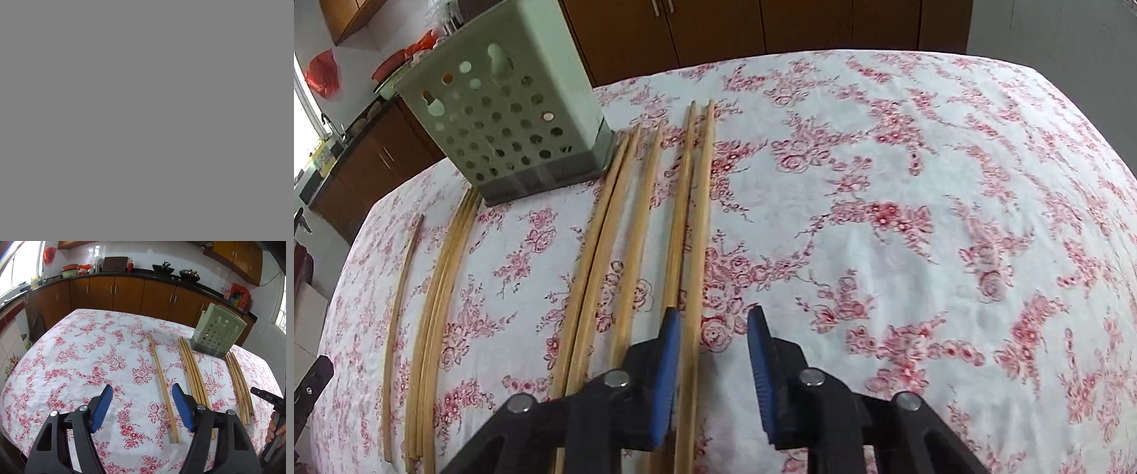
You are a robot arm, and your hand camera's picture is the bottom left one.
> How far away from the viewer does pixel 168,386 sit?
191 mm
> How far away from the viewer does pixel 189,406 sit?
72 mm
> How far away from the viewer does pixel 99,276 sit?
1045 mm
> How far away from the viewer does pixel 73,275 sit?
1197 mm
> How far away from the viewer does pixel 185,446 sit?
113 mm
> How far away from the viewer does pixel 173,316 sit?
1350 mm
